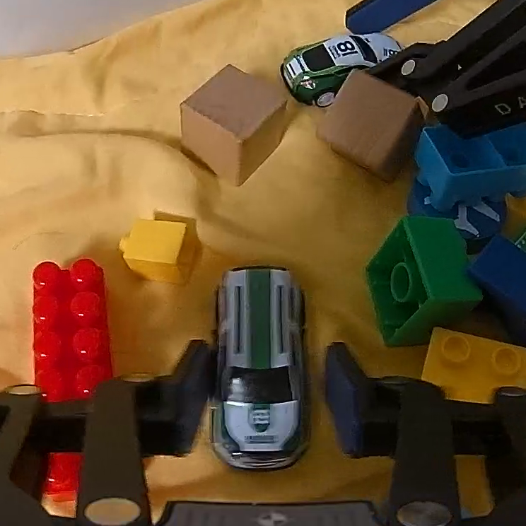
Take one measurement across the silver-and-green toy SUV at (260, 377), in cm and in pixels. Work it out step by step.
Actual size ≈ 5.9 cm
Edges: (260, 266), (260, 469)
Size in the image = 469 − 266 = 203 px
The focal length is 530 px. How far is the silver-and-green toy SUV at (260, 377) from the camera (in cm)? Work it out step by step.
Depth = focal length × actual size / size in the image = 530 × 5.9 / 203 = 15.4 cm
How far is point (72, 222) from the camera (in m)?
0.18
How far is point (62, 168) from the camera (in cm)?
18.5
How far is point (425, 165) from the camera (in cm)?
17.6
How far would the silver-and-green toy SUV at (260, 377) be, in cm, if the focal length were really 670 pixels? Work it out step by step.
Depth = focal length × actual size / size in the image = 670 × 5.9 / 203 = 19.5 cm
